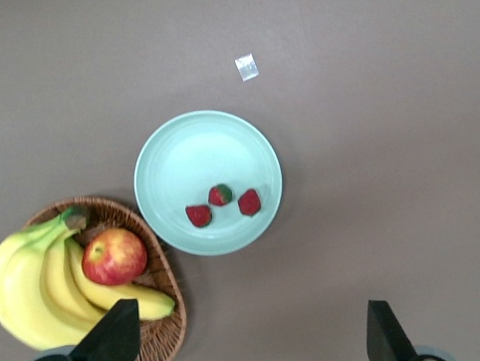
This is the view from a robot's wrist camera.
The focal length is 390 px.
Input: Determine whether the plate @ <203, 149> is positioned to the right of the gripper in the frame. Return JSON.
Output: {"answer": false}
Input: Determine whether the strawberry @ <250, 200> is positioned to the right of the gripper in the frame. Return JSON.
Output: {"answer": false}
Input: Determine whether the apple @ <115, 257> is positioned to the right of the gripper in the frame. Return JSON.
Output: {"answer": false}
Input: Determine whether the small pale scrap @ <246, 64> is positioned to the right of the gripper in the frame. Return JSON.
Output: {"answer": false}
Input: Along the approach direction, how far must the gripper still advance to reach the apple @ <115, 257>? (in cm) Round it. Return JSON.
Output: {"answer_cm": 32}
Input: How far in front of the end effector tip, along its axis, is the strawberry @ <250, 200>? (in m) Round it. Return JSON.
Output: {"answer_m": 0.36}
